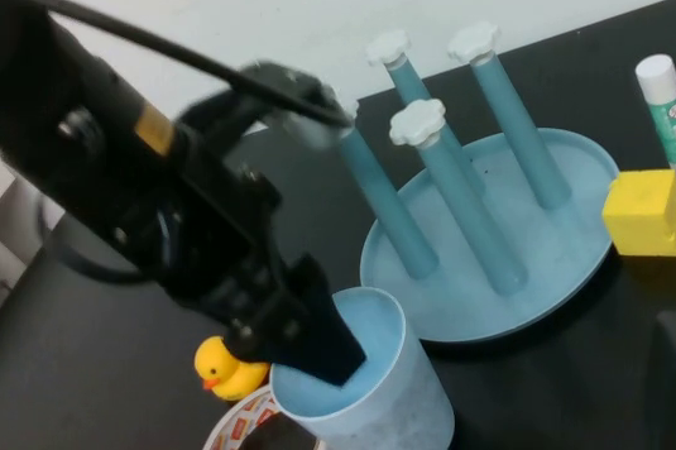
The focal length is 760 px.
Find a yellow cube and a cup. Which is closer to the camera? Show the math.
Yellow cube: pixel (647, 212), depth ≈ 37.0 cm
Cup: pixel (392, 406), depth ≈ 33.1 cm
Depths: 33.1 < 37.0
Answer: cup
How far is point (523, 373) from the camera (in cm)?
37.5
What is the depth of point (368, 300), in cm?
37.6
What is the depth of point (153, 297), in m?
0.607
